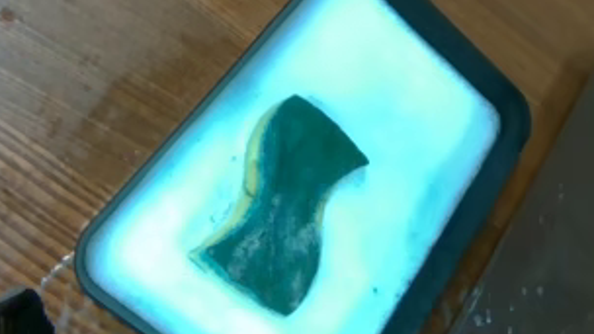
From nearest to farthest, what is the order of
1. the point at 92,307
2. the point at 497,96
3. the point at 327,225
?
the point at 92,307 → the point at 327,225 → the point at 497,96

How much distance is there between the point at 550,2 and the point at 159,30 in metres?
0.322

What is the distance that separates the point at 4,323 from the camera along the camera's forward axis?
0.091 meters

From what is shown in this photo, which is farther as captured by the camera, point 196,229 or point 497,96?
point 497,96

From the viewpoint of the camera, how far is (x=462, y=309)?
17.34 inches

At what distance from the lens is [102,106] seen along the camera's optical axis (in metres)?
0.376

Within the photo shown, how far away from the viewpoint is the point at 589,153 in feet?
1.631

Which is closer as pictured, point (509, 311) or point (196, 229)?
point (196, 229)

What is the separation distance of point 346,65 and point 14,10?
0.659 feet

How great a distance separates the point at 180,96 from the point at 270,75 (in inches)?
2.27

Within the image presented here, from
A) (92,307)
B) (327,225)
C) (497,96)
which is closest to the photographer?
(92,307)

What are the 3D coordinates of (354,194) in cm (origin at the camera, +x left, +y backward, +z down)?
(-3.8, -41.7, 1.7)

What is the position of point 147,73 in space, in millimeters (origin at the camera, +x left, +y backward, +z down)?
(88, -386, -56)

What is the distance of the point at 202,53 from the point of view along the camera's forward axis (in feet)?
1.309

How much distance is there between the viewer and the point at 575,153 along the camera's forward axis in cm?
49.2

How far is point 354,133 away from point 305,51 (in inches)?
2.49

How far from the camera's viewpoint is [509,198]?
467 mm

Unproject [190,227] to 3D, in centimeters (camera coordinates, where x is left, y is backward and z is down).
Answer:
(6.0, -38.0, 3.4)

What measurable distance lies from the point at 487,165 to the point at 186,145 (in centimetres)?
21.6

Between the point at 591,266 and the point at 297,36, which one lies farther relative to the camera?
the point at 591,266

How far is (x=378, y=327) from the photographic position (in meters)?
0.413

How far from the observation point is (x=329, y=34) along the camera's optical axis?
16.67 inches

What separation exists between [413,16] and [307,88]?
0.101 metres
